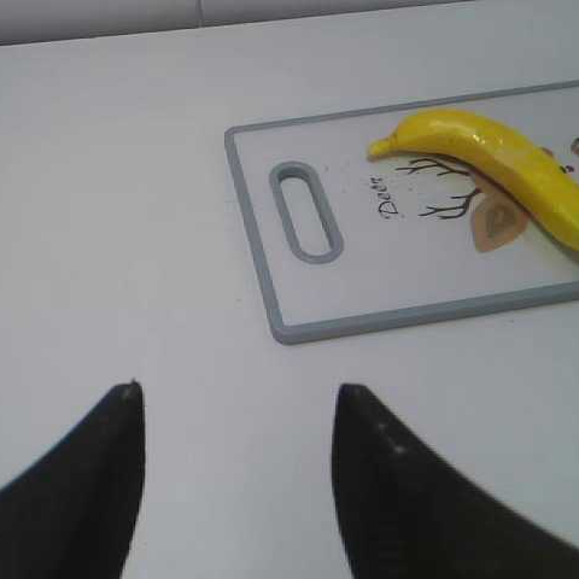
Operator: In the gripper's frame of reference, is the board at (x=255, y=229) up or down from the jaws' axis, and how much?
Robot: Down 56 millimeters
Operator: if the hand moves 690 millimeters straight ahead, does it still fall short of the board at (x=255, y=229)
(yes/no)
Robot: No
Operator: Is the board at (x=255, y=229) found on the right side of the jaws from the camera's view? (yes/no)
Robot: Yes
